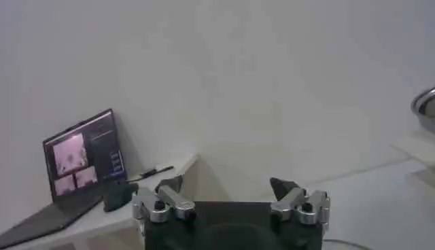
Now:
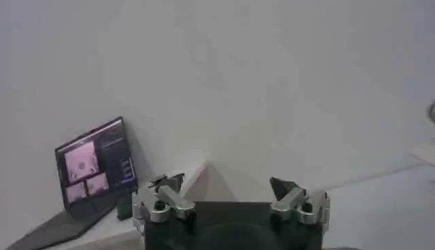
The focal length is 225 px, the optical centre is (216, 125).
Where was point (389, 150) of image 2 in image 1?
[377, 144]
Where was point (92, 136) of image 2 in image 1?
[80, 129]
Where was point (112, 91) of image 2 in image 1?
[101, 82]
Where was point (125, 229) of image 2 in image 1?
[111, 220]
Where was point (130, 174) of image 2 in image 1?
[120, 167]
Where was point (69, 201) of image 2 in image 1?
[57, 194]
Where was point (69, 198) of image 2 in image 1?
[57, 190]
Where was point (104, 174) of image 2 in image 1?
[93, 167]
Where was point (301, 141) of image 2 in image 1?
[291, 135]
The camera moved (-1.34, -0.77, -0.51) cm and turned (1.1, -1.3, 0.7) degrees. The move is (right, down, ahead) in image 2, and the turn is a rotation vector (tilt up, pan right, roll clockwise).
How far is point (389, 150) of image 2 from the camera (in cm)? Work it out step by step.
Same point in image 1: (377, 144)
Lens distortion: small
Without the rotation = (377, 144) rotated by (-1.1, 1.3, -0.7) degrees = (385, 147)
Disparity in x = 385 − 389 = -4 px, too small to triangulate
Depth by eye ≈ 58.7 cm
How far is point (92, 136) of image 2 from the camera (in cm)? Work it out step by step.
Same point in image 1: (80, 129)
Lens distortion: small
Without the rotation = (80, 129) rotated by (-1.1, 1.3, -0.7) degrees = (87, 135)
Disparity in x = 87 − 92 = -5 px, too small to triangulate
Depth by eye ≈ 84.7 cm
